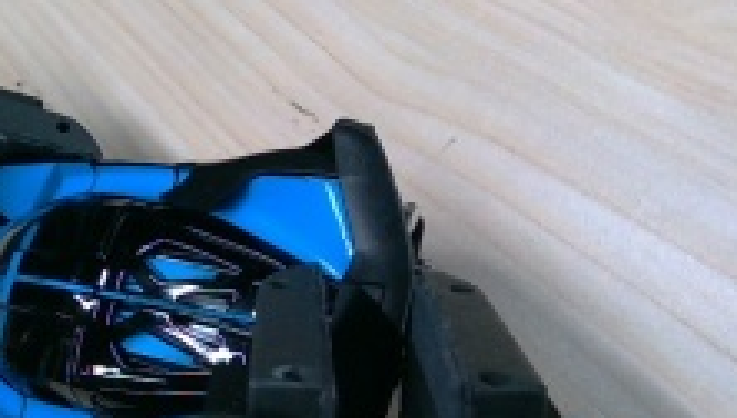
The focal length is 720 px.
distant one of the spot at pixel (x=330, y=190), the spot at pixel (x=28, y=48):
The spot at pixel (x=28, y=48)
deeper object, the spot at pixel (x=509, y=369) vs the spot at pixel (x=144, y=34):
The spot at pixel (x=144, y=34)
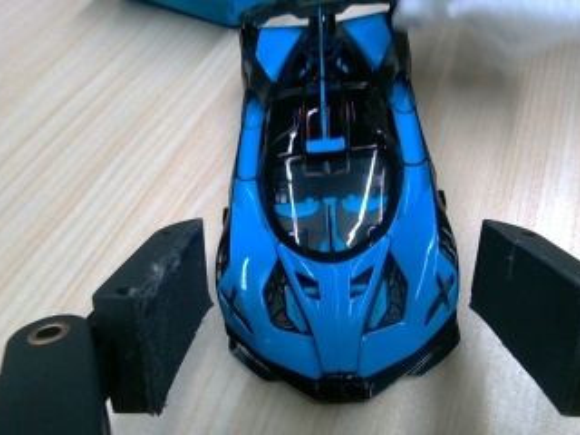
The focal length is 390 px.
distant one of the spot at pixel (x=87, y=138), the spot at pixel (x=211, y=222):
The spot at pixel (x=87, y=138)
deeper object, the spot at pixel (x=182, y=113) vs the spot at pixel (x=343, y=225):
The spot at pixel (x=182, y=113)
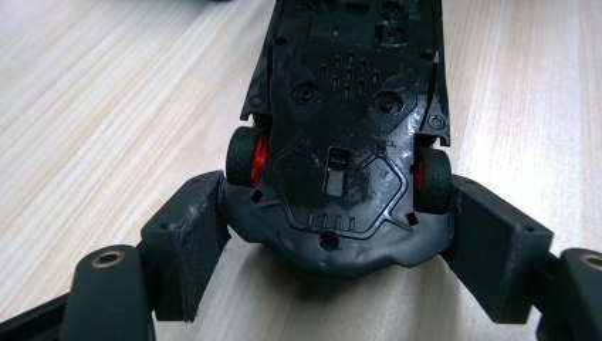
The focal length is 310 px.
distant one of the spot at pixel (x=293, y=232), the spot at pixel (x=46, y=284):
The spot at pixel (x=46, y=284)
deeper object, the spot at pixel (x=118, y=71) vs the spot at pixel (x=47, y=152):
The spot at pixel (x=118, y=71)
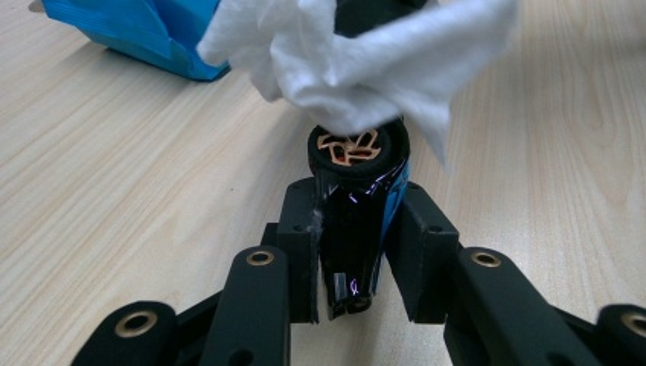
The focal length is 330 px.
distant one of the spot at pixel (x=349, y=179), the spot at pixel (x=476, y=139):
The spot at pixel (x=476, y=139)
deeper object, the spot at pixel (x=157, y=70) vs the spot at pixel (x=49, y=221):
The spot at pixel (x=157, y=70)
